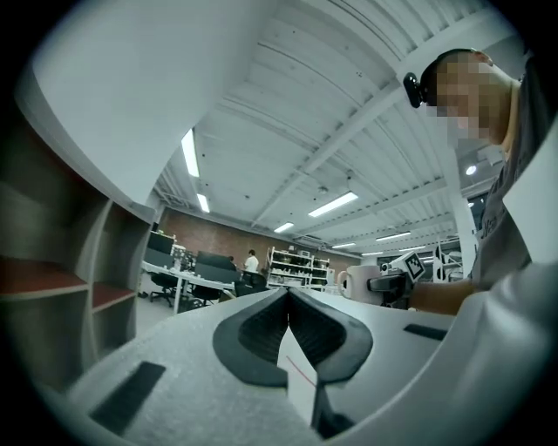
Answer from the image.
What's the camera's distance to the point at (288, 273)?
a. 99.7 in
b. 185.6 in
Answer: b.
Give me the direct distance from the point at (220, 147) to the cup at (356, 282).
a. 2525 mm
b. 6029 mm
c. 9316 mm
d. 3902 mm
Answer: a.
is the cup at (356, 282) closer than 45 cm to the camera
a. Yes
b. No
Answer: a.
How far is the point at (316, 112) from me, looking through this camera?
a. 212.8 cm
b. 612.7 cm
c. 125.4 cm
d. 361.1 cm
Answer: c.
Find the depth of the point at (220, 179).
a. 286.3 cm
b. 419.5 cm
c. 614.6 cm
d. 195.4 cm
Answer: a.
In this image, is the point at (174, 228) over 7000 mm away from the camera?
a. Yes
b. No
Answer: b.
